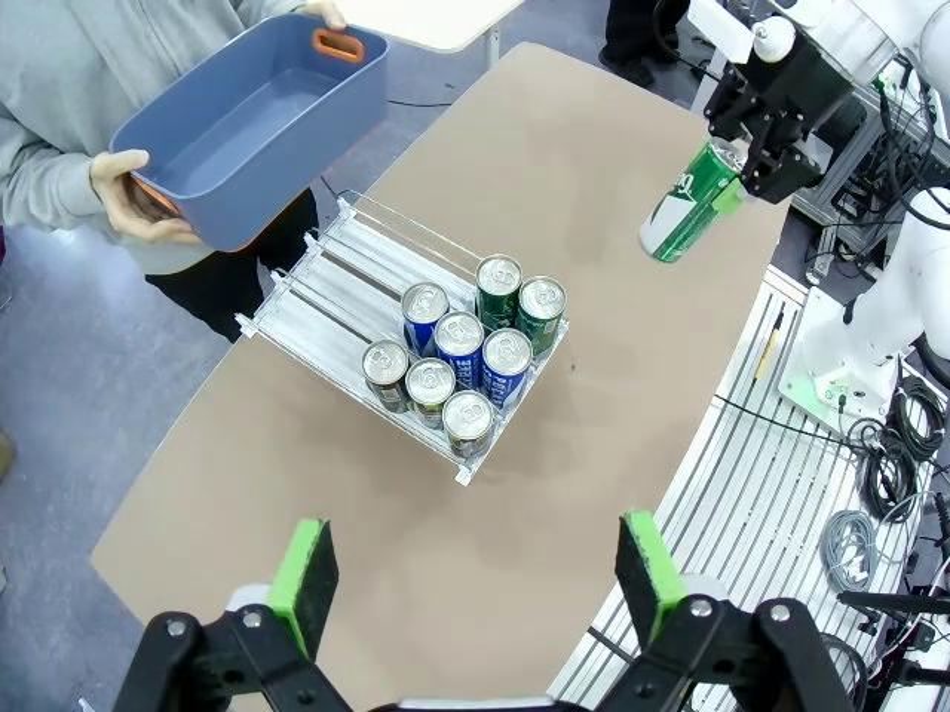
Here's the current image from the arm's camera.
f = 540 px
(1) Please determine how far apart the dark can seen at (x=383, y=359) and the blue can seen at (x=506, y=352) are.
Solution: The dark can seen at (x=383, y=359) and the blue can seen at (x=506, y=352) sit about 13.1 cm from each other.
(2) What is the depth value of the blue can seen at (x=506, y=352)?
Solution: The range from the camera to the blue can seen at (x=506, y=352) is 54.5 cm.
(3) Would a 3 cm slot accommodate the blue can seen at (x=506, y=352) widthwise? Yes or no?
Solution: no
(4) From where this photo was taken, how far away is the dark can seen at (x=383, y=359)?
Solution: From the look of it, the dark can seen at (x=383, y=359) is 56.1 cm from the camera.
